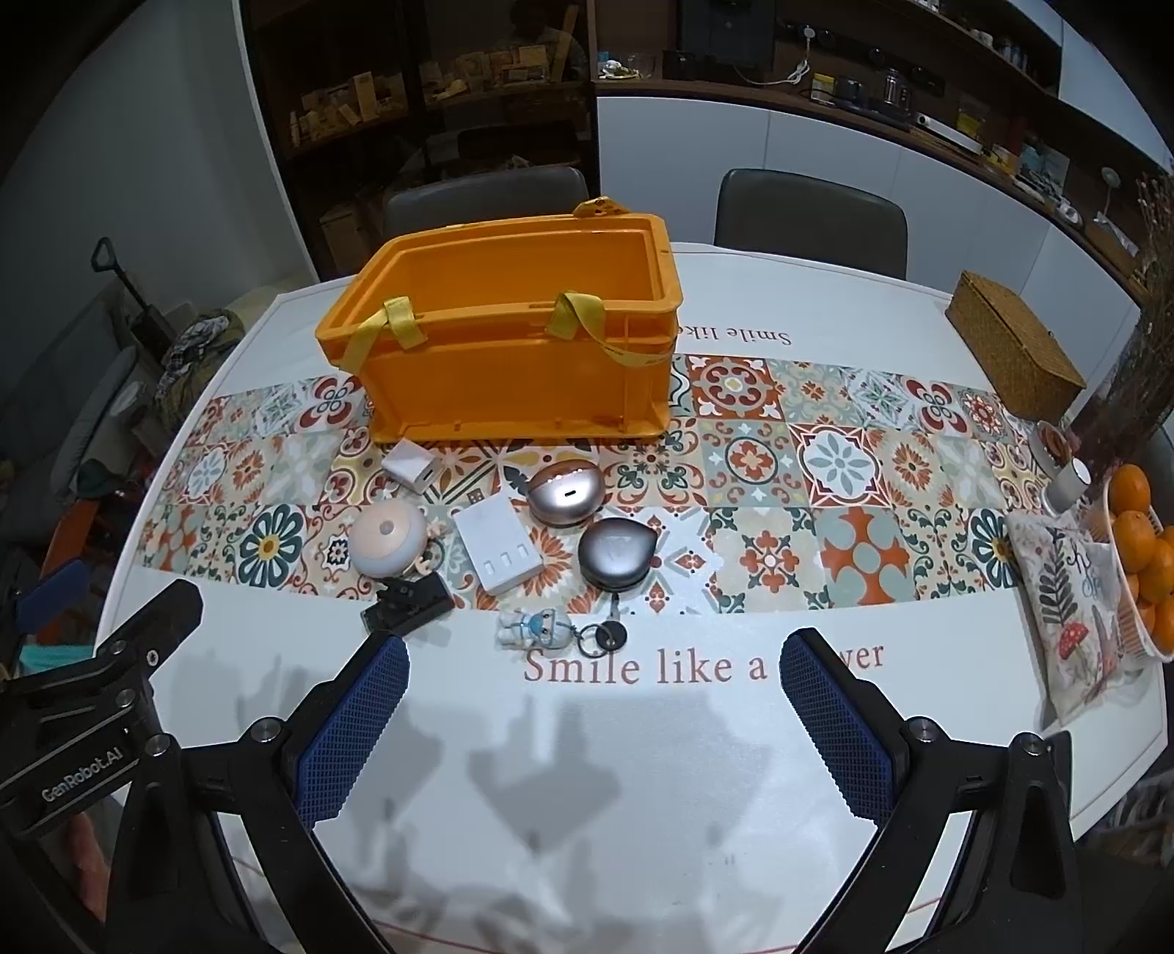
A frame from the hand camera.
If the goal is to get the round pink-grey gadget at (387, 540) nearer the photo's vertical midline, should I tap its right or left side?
left
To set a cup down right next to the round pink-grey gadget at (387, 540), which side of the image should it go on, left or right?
left
